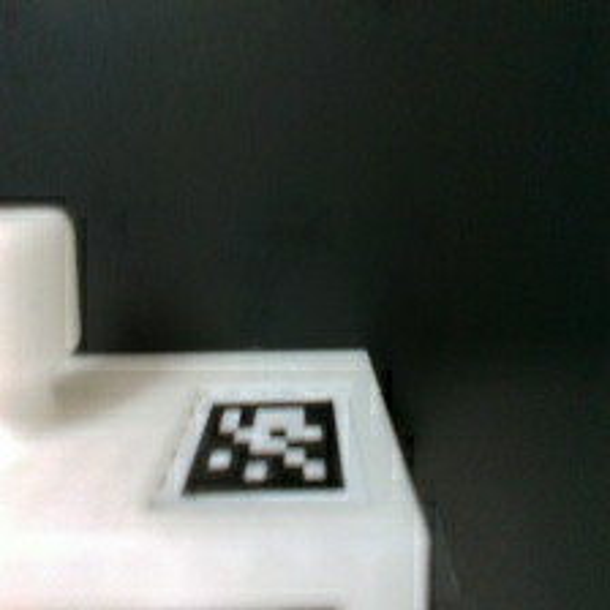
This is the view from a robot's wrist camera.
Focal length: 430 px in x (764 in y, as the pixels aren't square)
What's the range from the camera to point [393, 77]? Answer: Around 8.4 centimeters.
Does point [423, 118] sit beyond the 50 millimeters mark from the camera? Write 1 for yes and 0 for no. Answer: 1
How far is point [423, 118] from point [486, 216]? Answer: Looks like 1.7 centimeters.
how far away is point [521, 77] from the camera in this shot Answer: Close to 8.4 centimeters.
